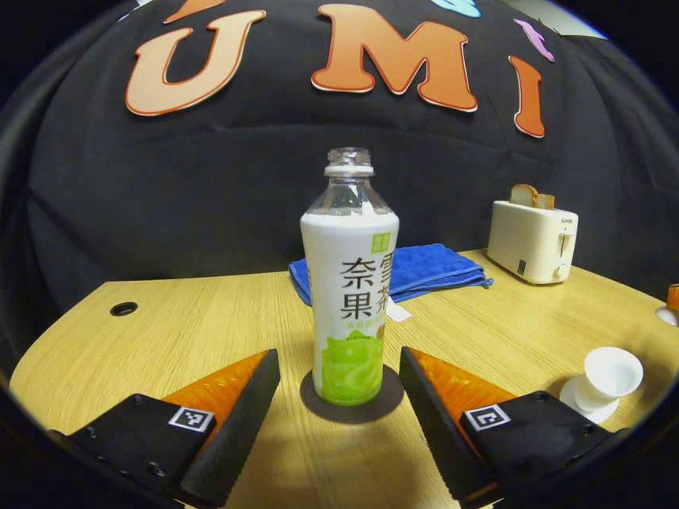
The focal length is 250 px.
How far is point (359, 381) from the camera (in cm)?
15.5
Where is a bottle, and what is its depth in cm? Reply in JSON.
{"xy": [348, 220], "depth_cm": 12.2}
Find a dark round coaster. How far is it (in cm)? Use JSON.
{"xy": [373, 409], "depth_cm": 16.5}
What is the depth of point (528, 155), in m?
0.485
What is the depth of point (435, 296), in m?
0.360
